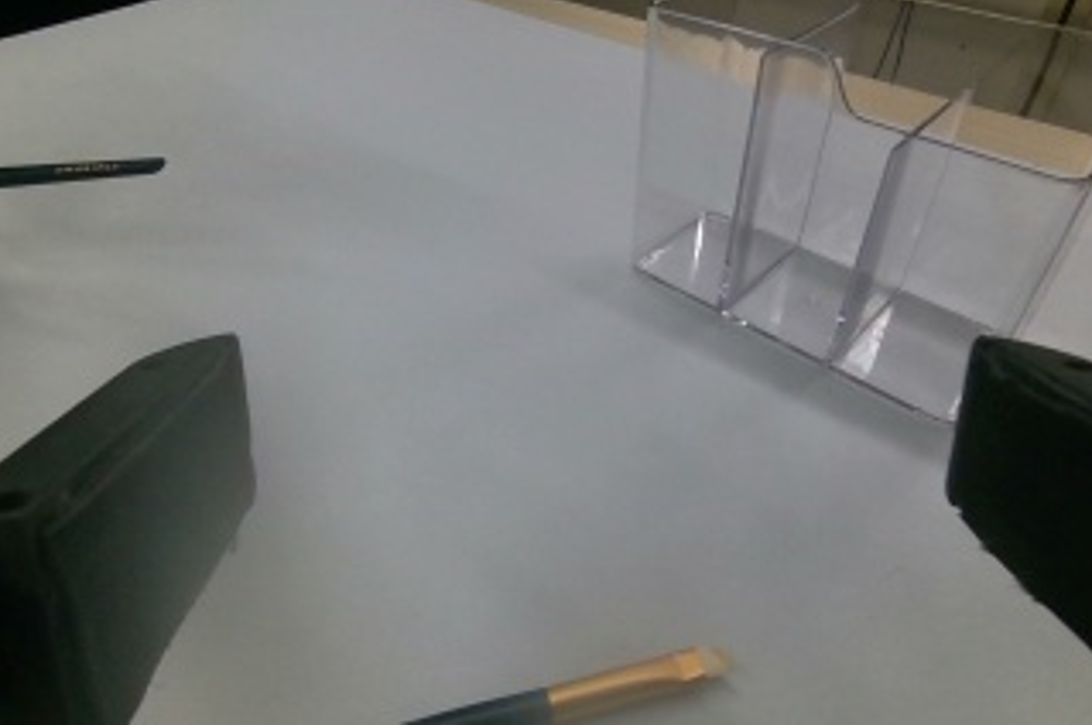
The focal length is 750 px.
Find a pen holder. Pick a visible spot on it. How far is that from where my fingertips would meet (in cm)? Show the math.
Where the fingertips would meet: pixel (588, 356), depth ≈ 11.2 cm
Pen holder: pixel (884, 131), depth ≈ 19.3 cm
Ahead = object depth - fingertip depth = 19.3 - 11.2 = 8.1 cm
Right of the fingertips ≈ 8.4 cm
Down from the fingertips ≈ -5.4 cm
Straight-line distance = √(ahead² + right² + down²) = √(8.1² + 8.4² + (-5.4)²) = 12.9 cm
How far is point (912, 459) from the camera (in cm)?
21.5
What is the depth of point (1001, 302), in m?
0.194
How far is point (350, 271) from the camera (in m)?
0.293
